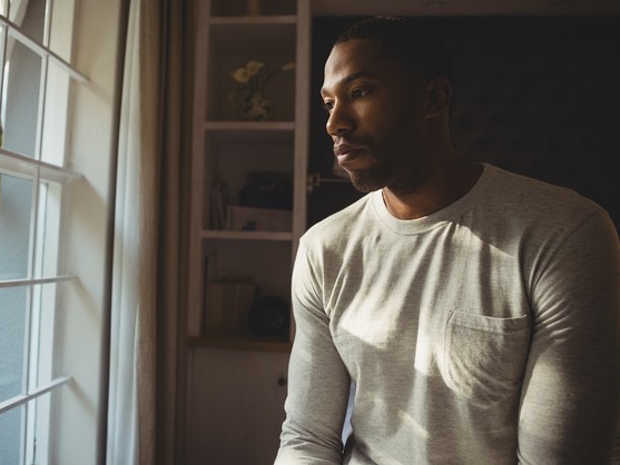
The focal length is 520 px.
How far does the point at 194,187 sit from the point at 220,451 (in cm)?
116

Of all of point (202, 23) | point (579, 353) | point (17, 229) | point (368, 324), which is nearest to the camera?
point (579, 353)

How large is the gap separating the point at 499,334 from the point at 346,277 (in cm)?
33

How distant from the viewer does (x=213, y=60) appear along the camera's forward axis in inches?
97.6

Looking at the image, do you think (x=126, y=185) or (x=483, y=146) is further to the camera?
(x=483, y=146)

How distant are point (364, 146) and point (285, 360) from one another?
4.65 feet

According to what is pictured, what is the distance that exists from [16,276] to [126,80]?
0.75 meters

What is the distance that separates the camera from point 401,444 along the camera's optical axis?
1061 mm

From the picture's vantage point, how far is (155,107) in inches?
69.0

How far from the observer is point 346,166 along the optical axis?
3.52 feet

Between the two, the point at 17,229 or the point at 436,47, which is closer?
the point at 436,47

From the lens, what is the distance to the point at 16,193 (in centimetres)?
150

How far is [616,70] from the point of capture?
2644mm

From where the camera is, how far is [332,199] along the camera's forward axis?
2647 mm

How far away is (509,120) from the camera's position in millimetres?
2620

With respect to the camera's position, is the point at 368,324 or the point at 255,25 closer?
the point at 368,324

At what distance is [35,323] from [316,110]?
166 cm

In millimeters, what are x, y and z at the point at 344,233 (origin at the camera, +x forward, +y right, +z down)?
(1226, 79, 1)

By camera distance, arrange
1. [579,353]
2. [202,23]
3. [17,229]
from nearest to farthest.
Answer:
[579,353] → [17,229] → [202,23]

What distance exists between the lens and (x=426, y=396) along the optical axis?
103cm

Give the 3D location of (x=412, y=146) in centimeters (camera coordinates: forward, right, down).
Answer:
(108, 21, -18)

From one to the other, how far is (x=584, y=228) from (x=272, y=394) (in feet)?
5.31

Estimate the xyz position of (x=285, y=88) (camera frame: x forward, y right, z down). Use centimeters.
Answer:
(269, -13, -75)
